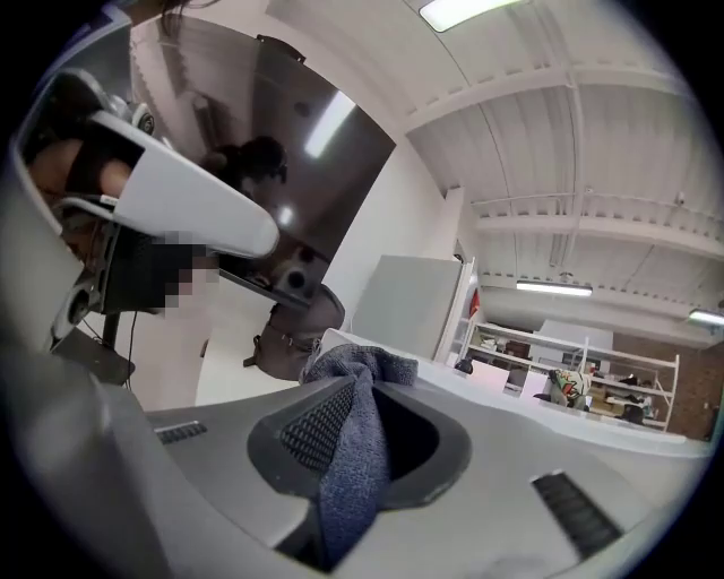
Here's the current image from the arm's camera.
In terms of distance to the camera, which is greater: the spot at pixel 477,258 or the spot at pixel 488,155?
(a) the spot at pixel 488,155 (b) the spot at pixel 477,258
b
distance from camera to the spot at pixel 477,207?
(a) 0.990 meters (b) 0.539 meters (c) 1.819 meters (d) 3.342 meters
c
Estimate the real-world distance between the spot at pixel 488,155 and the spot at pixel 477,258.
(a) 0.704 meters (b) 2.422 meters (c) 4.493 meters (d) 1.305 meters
d
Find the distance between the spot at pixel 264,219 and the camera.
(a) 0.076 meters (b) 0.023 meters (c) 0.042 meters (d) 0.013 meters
a
